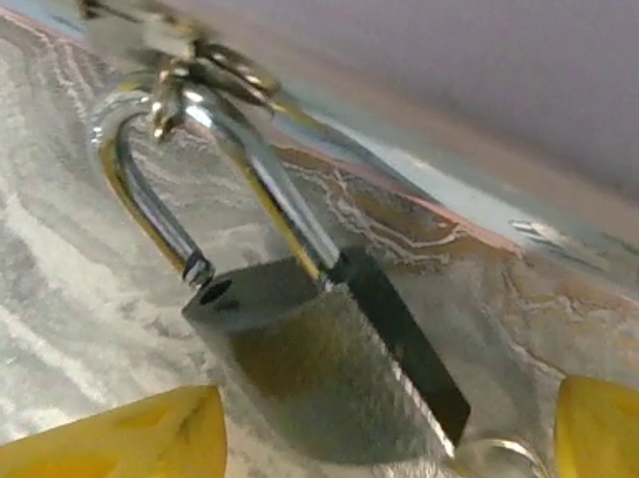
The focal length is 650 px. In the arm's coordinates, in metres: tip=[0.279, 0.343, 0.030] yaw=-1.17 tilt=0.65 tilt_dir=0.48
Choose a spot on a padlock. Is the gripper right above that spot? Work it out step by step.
Padlock: at (307, 352)
Going straight down, the gripper lands at: (391, 415)
Error right in the image ≈ -0.010 m
Error up in the image ≈ 0.010 m
Image right, in the arm's axes = (cos(yaw), sin(yaw)) = (cos(-1.17), sin(-1.17)) = (0.390, -0.921)
Image up, in the arm's axes = (-sin(yaw), cos(yaw)) = (0.921, 0.390)
Move = error right · image right + error up · image up = -0.010 · (0.390, -0.921) + 0.010 · (0.921, 0.390) = (0.005, 0.013) m
Goal = tip + move = (0.279, 0.343) + (0.005, 0.013) = (0.284, 0.356) m
Distance to move = √(0.005² + 0.013²) = 0.014 m
Lined up (within 0.02 m)? 0.014 < 0.02, so yes
